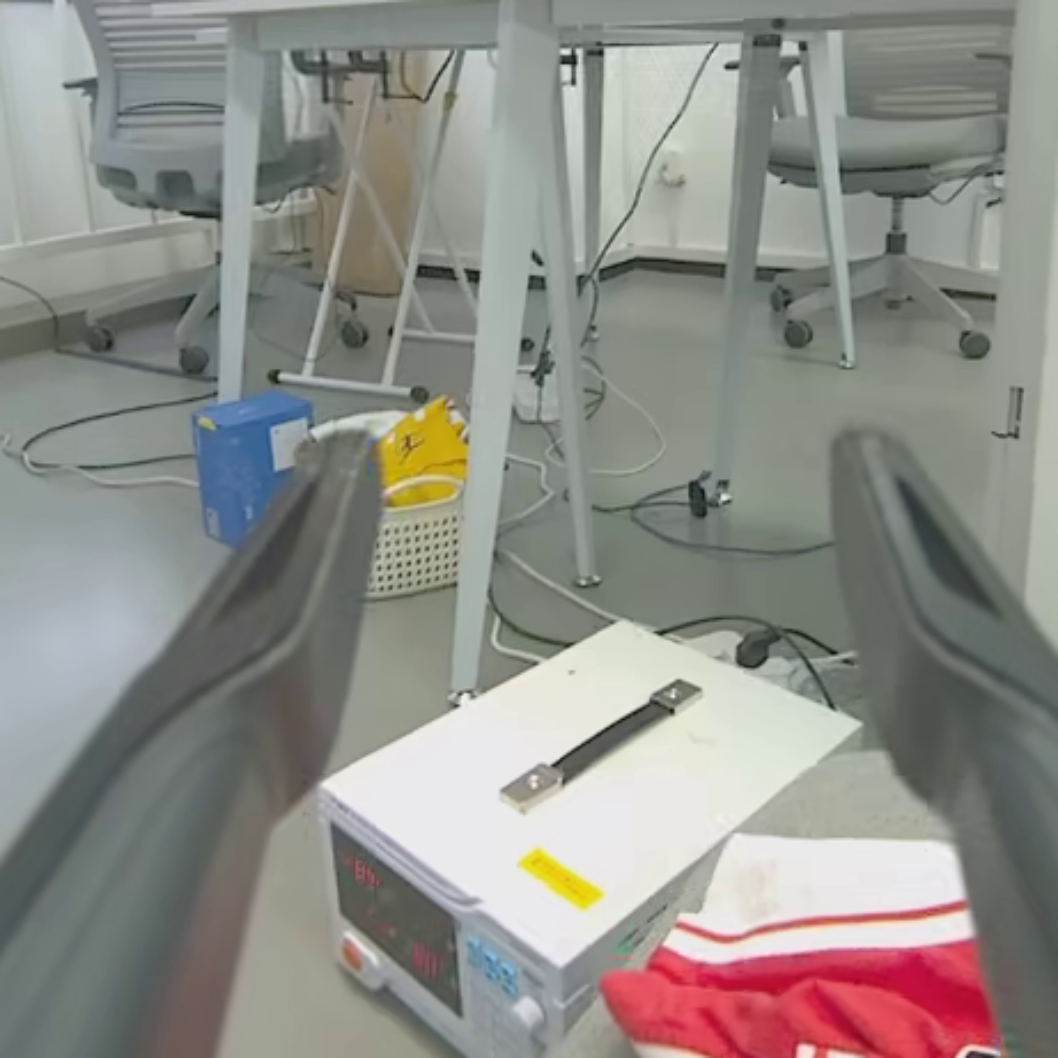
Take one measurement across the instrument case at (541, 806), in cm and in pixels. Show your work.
Real size ≈ 36.6 cm
Edges: (371, 988), (693, 645)
Size in the image = √((693 − 371)² + (988 − 645)²) = 470 px
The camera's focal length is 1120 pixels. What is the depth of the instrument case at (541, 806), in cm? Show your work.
Distance = focal length × real size ÷ size in the image = 1120 × 36.6 ÷ 470 = 87.2 cm
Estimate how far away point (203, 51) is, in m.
2.316
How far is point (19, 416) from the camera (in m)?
2.312
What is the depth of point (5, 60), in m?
2.711
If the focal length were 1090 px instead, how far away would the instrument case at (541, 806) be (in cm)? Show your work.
Distance = focal length × real size ÷ size in the image = 1090 × 36.6 ÷ 470 = 84.9 cm
